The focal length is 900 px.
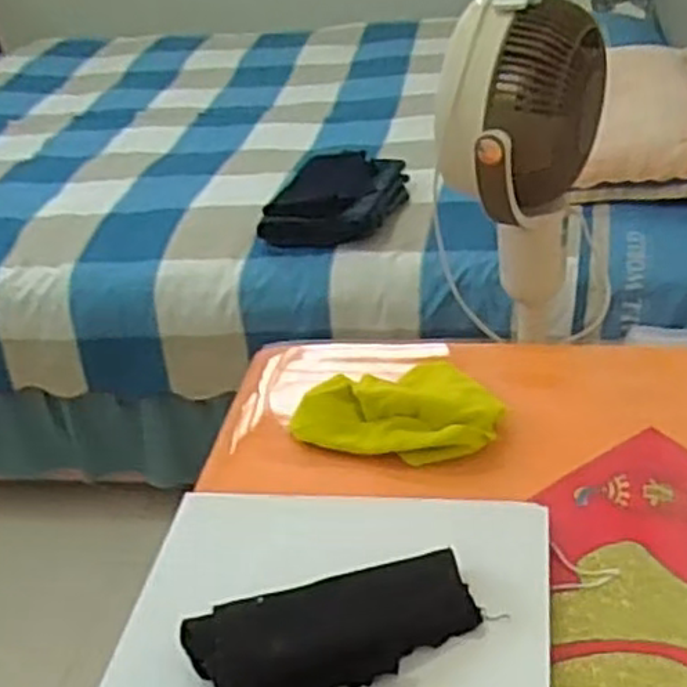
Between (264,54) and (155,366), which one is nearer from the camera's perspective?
(155,366)

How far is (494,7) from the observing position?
1047 millimetres

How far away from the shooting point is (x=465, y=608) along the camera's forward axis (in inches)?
23.99

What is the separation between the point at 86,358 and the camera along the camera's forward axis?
173.0cm

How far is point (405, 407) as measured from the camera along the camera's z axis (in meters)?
0.783

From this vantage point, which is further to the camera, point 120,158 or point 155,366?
point 120,158

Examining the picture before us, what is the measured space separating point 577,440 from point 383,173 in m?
0.984

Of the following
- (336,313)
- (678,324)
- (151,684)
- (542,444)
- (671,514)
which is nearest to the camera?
(151,684)

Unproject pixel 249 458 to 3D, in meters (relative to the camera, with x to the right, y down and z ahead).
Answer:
(-0.084, 0.103, 0.811)

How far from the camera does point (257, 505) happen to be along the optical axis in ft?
2.332

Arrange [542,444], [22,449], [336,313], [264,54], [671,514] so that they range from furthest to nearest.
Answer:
[264,54] > [22,449] > [336,313] > [542,444] > [671,514]

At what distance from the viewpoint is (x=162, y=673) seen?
0.605m

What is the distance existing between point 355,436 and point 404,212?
2.859ft

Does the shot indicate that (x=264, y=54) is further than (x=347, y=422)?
Yes

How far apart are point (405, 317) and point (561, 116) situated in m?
0.574

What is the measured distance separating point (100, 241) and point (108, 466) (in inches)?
17.88

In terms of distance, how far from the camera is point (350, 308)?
5.149 ft

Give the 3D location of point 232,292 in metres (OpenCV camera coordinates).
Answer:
(-0.194, -0.089, 1.607)

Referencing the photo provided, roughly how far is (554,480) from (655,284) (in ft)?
2.513

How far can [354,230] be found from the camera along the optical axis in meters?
1.590

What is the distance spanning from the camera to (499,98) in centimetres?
104.3

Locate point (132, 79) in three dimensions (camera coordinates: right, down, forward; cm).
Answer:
(-57.8, -72.3, 255.4)

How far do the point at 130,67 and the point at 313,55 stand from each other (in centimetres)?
52.3
